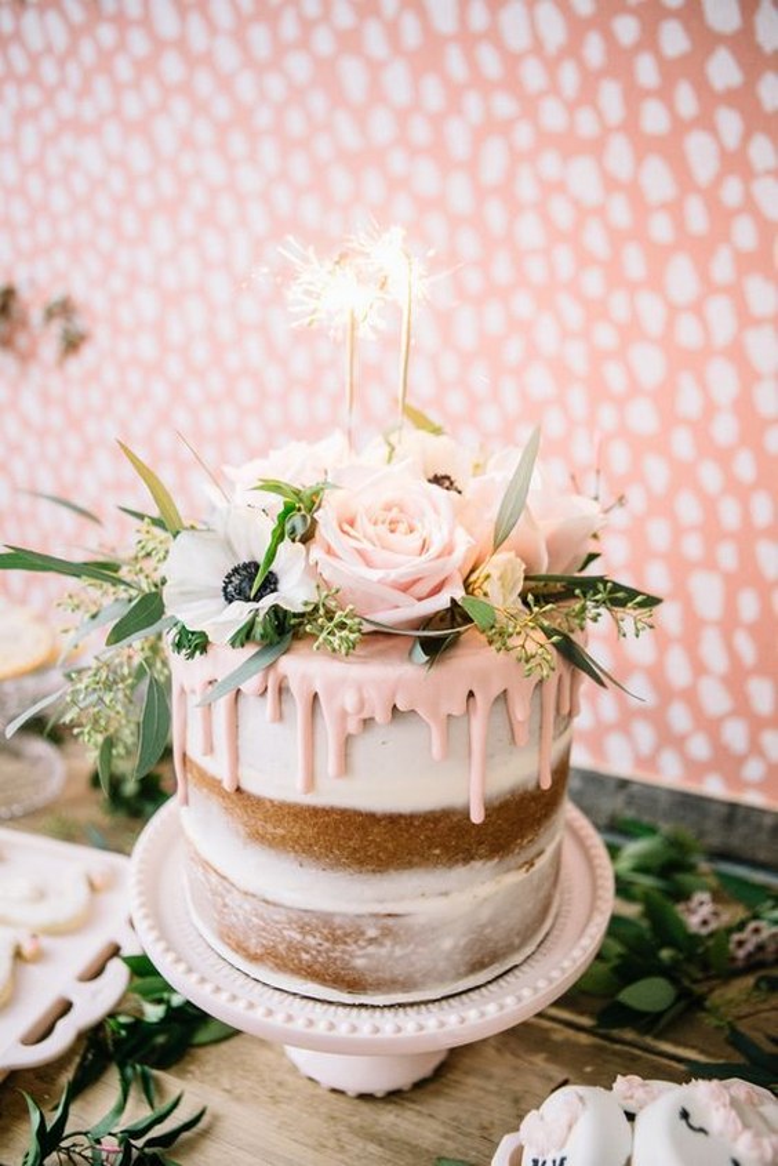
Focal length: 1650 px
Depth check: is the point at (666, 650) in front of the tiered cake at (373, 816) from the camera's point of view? no
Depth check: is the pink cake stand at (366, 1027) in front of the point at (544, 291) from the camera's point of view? yes
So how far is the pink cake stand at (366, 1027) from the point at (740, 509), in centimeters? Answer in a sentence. The distance of the pink cake stand at (366, 1027) from the point at (740, 509) is about 37.7 cm.
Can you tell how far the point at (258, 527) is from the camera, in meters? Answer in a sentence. Seen from the camera, the point at (258, 527) lies at a depth of 0.674 m.
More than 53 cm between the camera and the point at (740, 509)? yes
